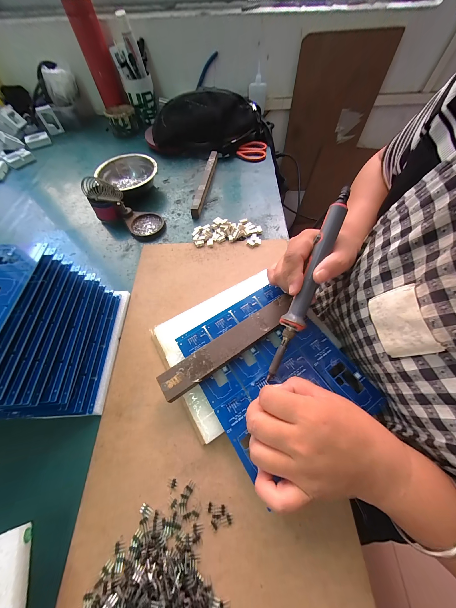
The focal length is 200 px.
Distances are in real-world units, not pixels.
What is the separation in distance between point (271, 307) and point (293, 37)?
0.652 metres

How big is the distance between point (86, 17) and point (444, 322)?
82.1 cm

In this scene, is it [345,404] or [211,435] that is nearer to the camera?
[345,404]

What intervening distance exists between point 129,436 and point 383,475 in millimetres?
240

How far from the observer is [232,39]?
0.416 metres

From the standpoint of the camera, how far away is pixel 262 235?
38.4 centimetres

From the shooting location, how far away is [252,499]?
0.202 meters

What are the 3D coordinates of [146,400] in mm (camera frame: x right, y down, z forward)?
(-99, 117, 248)

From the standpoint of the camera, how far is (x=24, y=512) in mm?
199

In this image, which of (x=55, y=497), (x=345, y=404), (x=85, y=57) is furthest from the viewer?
(x=85, y=57)

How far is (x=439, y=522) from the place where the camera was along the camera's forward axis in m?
0.145

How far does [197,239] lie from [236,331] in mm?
212

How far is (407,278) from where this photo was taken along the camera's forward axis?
179 mm

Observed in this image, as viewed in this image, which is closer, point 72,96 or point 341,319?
point 341,319

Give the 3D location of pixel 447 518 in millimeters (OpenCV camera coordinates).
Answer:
(154, 151, 144)

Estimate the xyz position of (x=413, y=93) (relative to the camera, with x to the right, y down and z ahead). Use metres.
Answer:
(0.517, -0.588, 0.570)

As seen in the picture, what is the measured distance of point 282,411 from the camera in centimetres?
17.2

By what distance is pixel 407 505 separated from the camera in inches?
5.90

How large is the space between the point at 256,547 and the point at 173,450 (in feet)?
0.367

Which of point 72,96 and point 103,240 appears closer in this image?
point 103,240

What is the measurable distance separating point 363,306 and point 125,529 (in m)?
0.317

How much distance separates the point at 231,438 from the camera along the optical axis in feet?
0.688

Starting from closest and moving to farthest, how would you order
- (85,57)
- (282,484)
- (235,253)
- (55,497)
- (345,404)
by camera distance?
(282,484) → (345,404) → (55,497) → (235,253) → (85,57)
